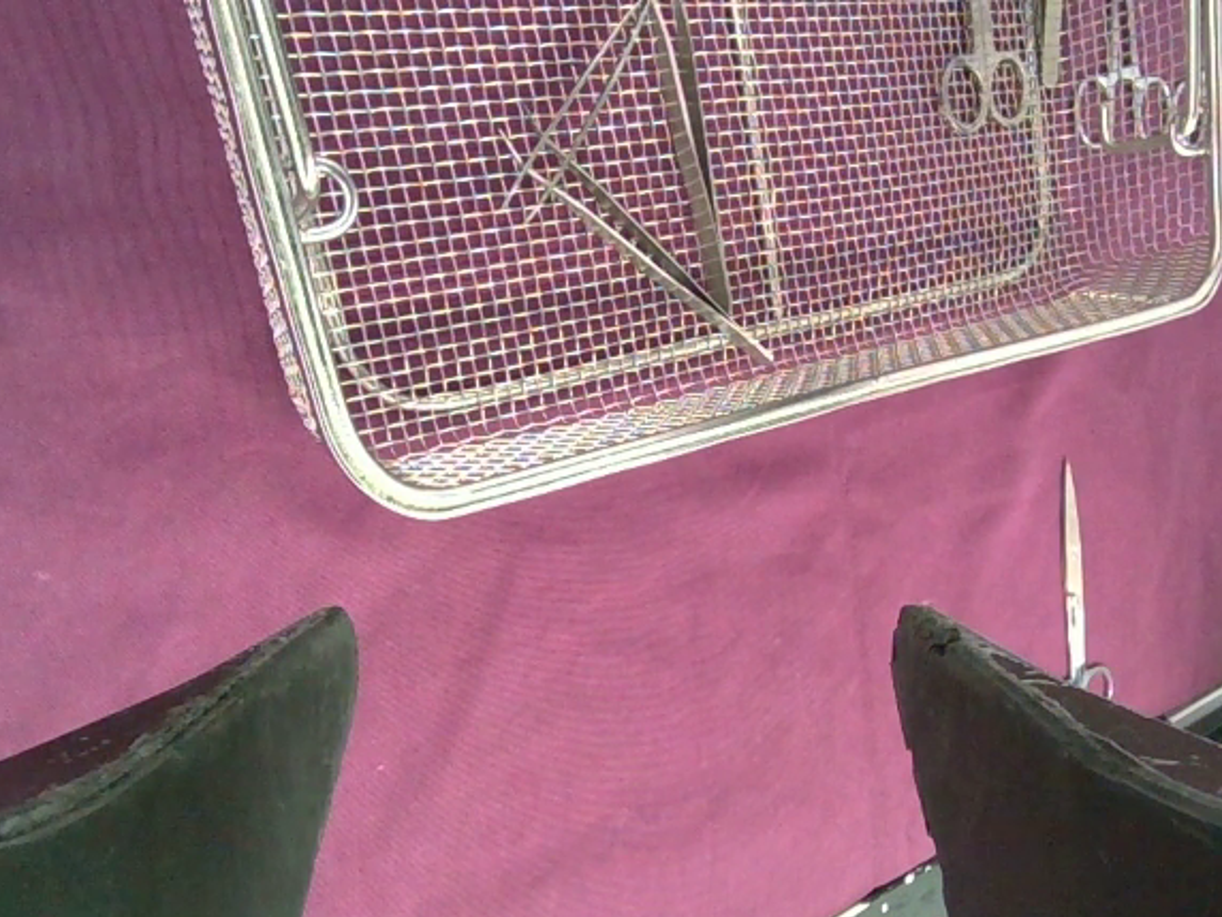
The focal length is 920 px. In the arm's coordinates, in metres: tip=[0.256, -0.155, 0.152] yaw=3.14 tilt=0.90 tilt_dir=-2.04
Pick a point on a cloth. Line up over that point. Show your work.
Cloth: pixel (20, 454)
Going straight down, the gripper lands at: (391, 534)
Gap right in the image ≈ -0.091 m
Gap up in the image ≈ 0.026 m
Image right, in the arm's axes = (cos(yaw), sin(yaw)) = (cos(3.14), sin(3.14)) = (-1.000, 0.002)
Image up, in the arm's axes = (-sin(yaw), cos(yaw)) = (-0.002, -1.000)
Move = gap right · image right + gap up · image up = -0.091 · (-1.000, 0.002) + 0.026 · (-0.002, -1.000) = (0.091, -0.026) m
New position = tip + move = (0.256, -0.155) + (0.091, -0.026) = (0.347, -0.181) m
Distance to move = √(0.091² + (-0.026)²) = 0.095 m
Lined up before moving (within 0.02 m)? 0.095 ≥ 0.02, so no
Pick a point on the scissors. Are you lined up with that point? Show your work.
Scissors: pixel (977, 65)
Going straight down, the gripper lands at: (391, 534)
Gap right in the image ≈ 0.238 m
Gap up in the image ≈ 0.173 m
Image right, in the arm's axes = (cos(yaw), sin(yaw)) = (cos(3.14), sin(3.14)) = (-1.000, 0.002)
Image up, in the arm's axes = (-sin(yaw), cos(yaw)) = (-0.002, -1.000)
Move = gap right · image right + gap up · image up = 0.238 · (-1.000, 0.002) + 0.173 · (-0.002, -1.000) = (-0.238, -0.173) m
New position = tip + move = (0.256, -0.155) + (-0.238, -0.173) = (0.018, -0.328) m
Distance to move = √((-0.238)² + (-0.173)²) = 0.294 m
Lined up (within 0.02 m)? 0.294 ≥ 0.02, so no
